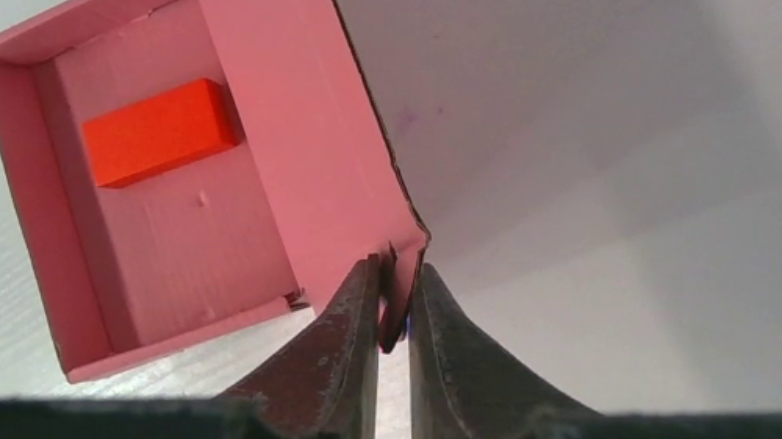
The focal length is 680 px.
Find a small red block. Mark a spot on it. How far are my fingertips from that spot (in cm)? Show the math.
Where the fingertips would meet: at (394, 275), depth ≈ 14.9 cm
Small red block: at (172, 128), depth ≈ 22.8 cm
Ahead = object depth - fingertip depth = 22.8 - 14.9 = 7.9 cm
Right of the fingertips ≈ -7.6 cm
Down from the fingertips ≈ -4.1 cm
Total distance = sqrt(ahead^2 + right^2 + down^2) = sqrt(7.9^2 + (-7.6)^2 + (-4.1)^2) = 11.7 cm
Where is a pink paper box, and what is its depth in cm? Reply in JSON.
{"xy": [177, 256], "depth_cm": 23.6}
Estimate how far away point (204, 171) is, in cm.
23.6
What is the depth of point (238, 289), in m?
0.230
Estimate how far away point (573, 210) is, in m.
0.200
